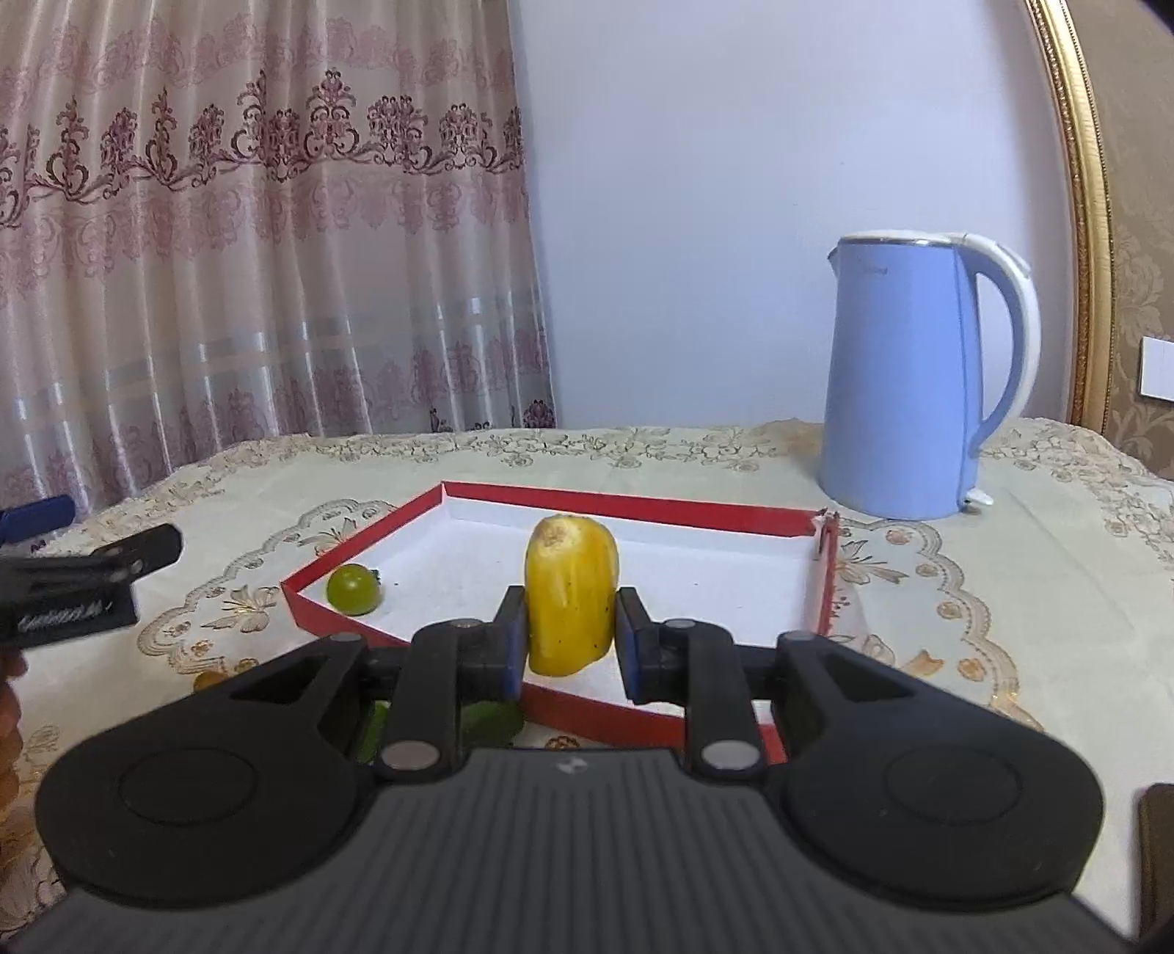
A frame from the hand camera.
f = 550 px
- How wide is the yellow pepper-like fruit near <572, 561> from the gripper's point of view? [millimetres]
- 21 mm.
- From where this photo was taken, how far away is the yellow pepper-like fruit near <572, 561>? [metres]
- 0.124 m.
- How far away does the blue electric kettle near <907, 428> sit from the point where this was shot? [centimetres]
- 37.3 cm.
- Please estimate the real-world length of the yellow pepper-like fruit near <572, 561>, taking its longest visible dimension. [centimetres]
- 3.8 cm.
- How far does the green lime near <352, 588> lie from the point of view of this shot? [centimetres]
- 32.5 cm.
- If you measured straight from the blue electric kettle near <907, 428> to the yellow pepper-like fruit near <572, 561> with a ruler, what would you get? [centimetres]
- 36.7 cm.
